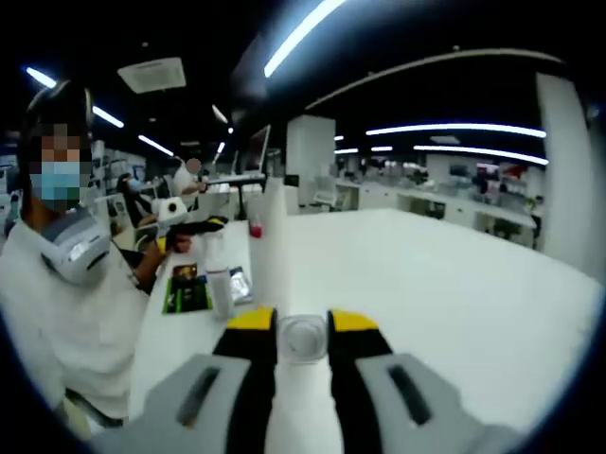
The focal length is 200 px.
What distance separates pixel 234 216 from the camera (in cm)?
195.4

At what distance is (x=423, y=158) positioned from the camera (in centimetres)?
435.2

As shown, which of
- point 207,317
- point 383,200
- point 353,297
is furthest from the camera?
point 383,200

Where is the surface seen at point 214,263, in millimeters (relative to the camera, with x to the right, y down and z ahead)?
(-102, 46, 215)

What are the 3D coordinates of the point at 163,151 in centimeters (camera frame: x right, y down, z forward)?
(-375.4, -197.5, 419.5)

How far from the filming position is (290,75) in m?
2.704

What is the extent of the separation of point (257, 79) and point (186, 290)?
2.840ft

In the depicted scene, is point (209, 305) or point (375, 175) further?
point (375, 175)

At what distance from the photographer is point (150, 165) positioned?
406.1cm

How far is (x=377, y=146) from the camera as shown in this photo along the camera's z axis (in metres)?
5.042

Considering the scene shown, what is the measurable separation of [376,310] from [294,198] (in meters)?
2.114

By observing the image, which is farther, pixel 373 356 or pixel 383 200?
pixel 383 200

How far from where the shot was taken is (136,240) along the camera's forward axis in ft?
4.290

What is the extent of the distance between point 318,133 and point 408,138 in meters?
2.464

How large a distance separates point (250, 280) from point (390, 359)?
1.072ft

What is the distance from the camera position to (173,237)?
15.80 inches

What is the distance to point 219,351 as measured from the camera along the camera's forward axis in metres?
0.062
